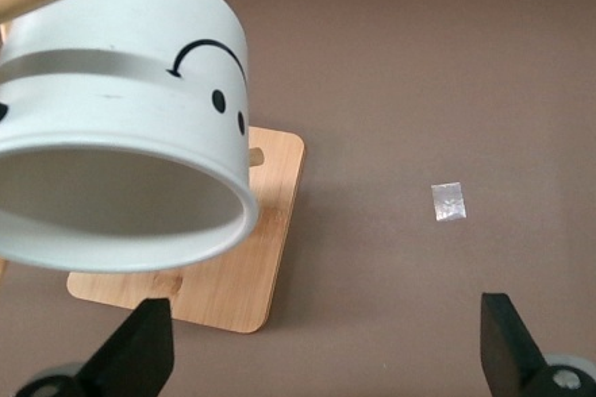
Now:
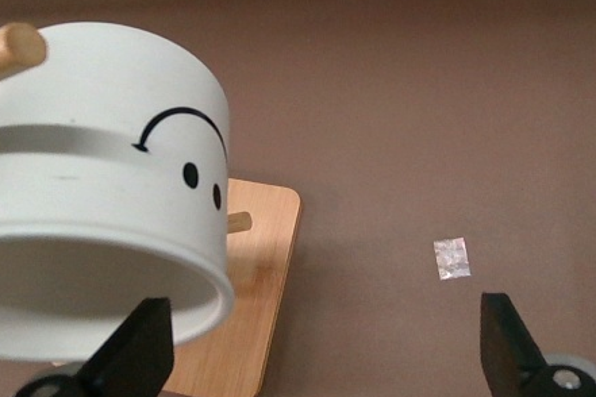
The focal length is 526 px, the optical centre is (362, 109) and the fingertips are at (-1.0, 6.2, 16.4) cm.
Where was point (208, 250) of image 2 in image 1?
[236, 167]
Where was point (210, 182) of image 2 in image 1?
[235, 109]
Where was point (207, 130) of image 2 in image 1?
[231, 62]
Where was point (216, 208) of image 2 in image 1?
[241, 133]
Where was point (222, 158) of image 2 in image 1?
[244, 89]
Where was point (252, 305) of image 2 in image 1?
[258, 243]
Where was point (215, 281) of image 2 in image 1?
[241, 195]
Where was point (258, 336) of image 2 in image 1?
[264, 272]
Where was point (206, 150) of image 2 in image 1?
[230, 80]
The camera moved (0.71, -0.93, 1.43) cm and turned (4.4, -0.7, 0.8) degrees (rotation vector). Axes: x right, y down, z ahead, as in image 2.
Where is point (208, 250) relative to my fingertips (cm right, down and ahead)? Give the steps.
In image 1: (236, 167)
Lens distortion: small
Corrected for the turn = (236, 167) rotated by (-4.4, 0.7, -0.8) degrees = (242, 210)
Disparity in y = 210 - 250 = -40 px
Pixels from centre = 210 - 109 = 101 px
Depth = (focal length * move down - pixels from centre * move ahead) / disparity = (526 * (-0.93) - 101 * 1.43) / (-40) = (-489.18 - 144.43) / (-40) = -633.61 / (-40) = 15.8 cm
Right of the camera = (x - centre x) * depth / focal length = (208 - 362) * 15.8 / 526 = -4.6 cm
Down from the camera = (y - centre y) * depth / focal length = (250 - 109) * 15.8 / 526 = 4.2 cm
Offset = (right, down, depth) - fingertips = (-4.6, 4.2, 15.8) - (-1.0, 6.2, 16.4) = (-3.6, -2.0, -0.6) cm
Between the fingers? no
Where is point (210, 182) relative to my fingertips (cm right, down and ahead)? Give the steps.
In image 1: (235, 109)
Lens distortion: small
Corrected for the turn = (235, 109) rotated by (-4.4, 0.7, -0.8) degrees = (242, 151)
Disparity in x = 242 - 210 = 32 px
Pixels from centre = 242 - 362 = -120 px
Depth = (focal length * move right - pixels from centre * move ahead) / disparity = (526 * 0.71 - (-120) * 1.43) / 32 = (373.46 - (-171.6)) / 32 = 545.06 / 32 = 17.0 cm
Right of the camera = (x - centre x) * depth / focal length = (210 - 362) * 17.0 / 526 = -4.9 cm
Down from the camera = (y - centre y) * depth / focal length = (182 - 109) * 17.0 / 526 = 2.4 cm
Offset = (right, down, depth) - fingertips = (-4.9, 2.4, 17.0) - (-1.0, 6.2, 16.4) = (-3.9, -3.8, 0.6) cm
Between the fingers? no
